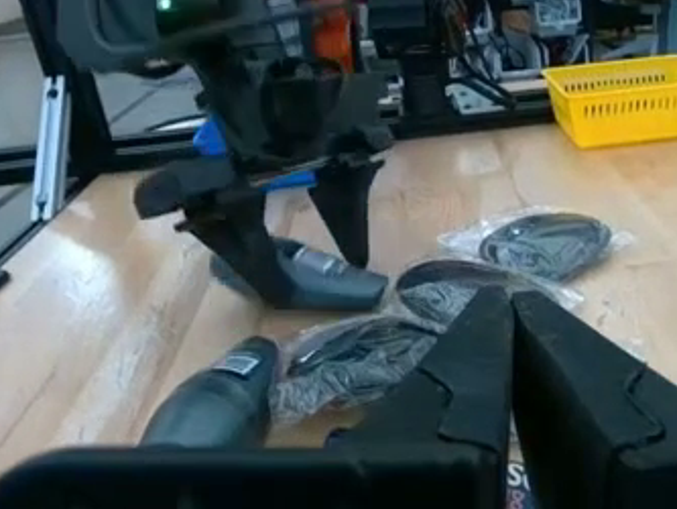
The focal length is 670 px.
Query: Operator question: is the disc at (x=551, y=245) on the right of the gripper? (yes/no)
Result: Yes
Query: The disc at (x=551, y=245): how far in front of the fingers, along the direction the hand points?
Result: Approximately 0.316 metres
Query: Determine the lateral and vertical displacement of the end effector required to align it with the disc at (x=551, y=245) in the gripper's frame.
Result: 0.064 metres right, 0.130 metres down
